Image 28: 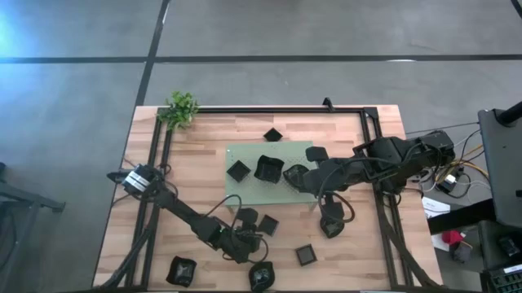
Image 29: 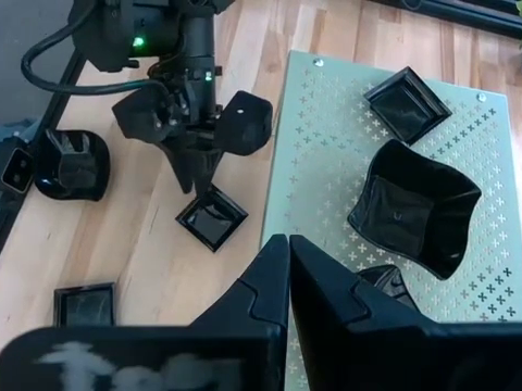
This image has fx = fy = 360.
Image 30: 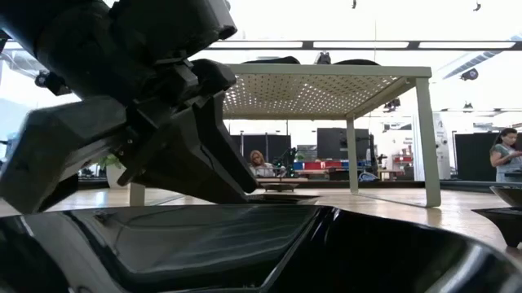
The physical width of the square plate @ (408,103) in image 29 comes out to 61mm.
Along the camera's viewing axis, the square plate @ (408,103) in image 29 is 326mm out.
